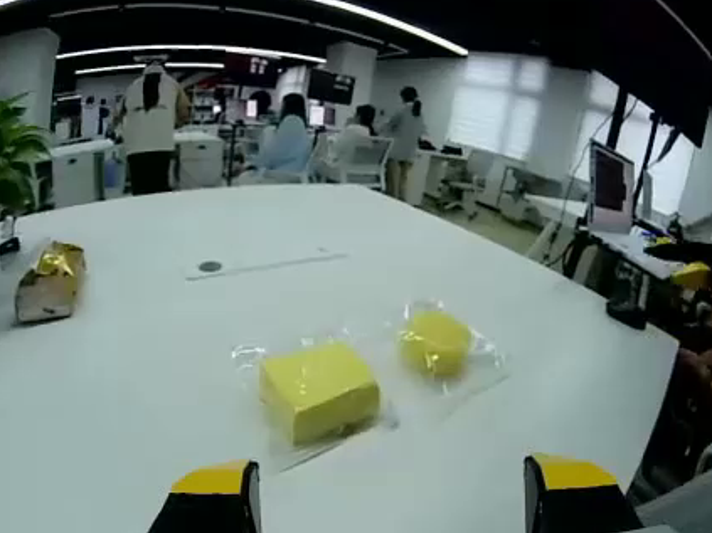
Prompt: Relative to the square block at (318, 392), how far back does the surface at (148, 350) sit? Measure in centimeters. Digits only.
Response: 6.7

Prompt: Relative to the rounder block at (436, 342), how far back does the surface at (265, 216) sit? Measure in centimeters. Digits only.
Response: 46.2

Prompt: Relative to the surface at (588, 485), how far back does the surface at (497, 279) sit? Measure in centimeters. Digits only.
Response: 58.6

Prompt: Relative to the surface at (650, 192), how far back does the surface at (147, 103) sit? Measure in centimeters. Digits only.
Response: 66.5

Prompt: how far away is the surface at (255, 177) from the camera in this shot
Measure in centimeters. Digits only.
Response: 243.6

